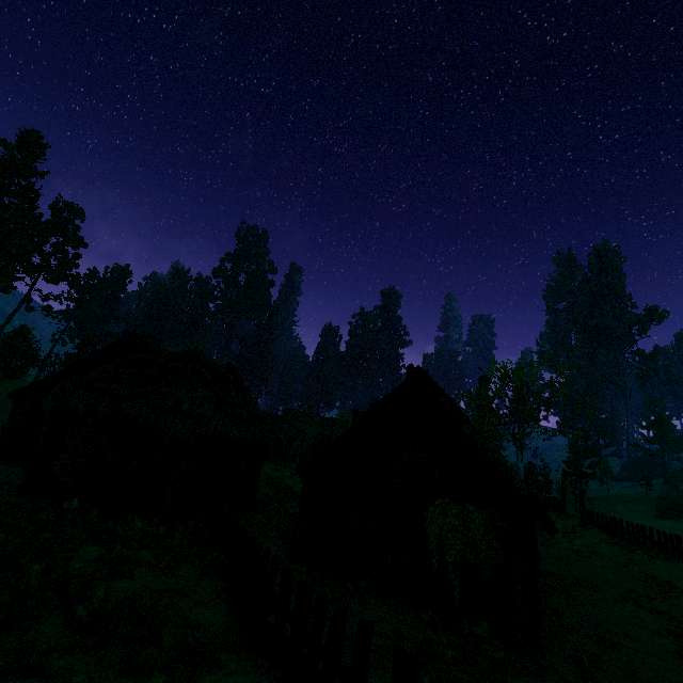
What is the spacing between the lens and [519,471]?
3712cm

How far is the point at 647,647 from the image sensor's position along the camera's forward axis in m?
11.0

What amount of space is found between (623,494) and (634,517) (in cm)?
2236

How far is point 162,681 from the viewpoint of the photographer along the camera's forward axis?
4.21 m

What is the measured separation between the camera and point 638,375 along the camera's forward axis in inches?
3140

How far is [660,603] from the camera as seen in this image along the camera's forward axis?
15.1m

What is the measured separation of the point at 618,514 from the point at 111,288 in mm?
95803

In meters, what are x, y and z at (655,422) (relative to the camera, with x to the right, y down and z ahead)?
(61.78, 15.84, 67.12)

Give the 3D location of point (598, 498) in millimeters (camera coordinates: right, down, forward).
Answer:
(41477, 25438, 55188)

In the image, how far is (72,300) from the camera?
216 feet

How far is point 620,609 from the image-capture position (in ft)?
46.4

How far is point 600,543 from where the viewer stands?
21.8 metres

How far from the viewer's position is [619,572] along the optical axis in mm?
18031

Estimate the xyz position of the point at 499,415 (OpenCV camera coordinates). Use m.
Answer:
(17.69, 8.28, 38.12)

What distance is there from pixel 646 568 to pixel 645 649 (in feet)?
31.6

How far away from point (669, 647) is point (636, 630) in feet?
3.39
